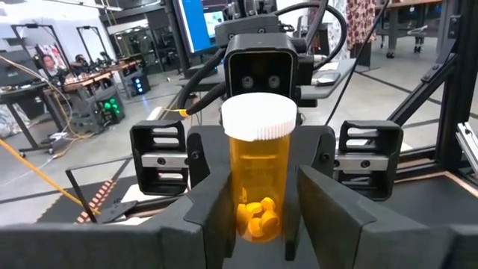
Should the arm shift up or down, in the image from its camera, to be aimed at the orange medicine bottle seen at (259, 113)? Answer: up
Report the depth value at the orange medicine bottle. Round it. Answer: 0.08 m
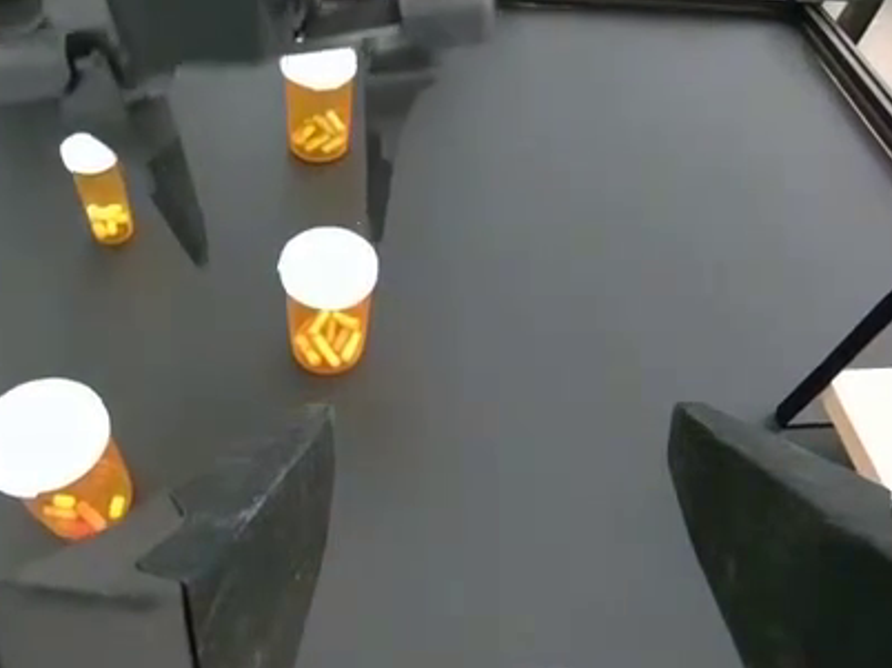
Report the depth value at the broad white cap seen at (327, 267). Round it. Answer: 0.33 m
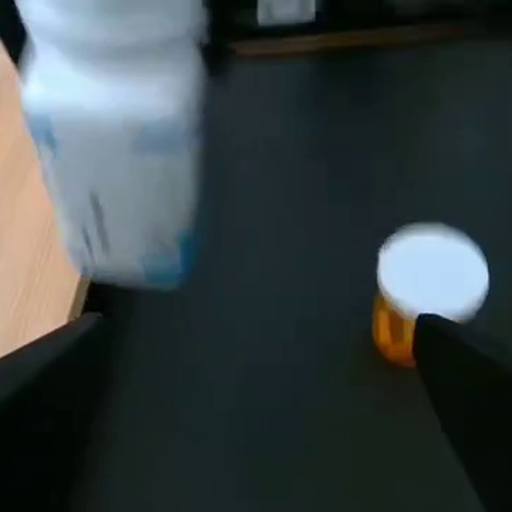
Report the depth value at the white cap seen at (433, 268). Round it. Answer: 0.20 m
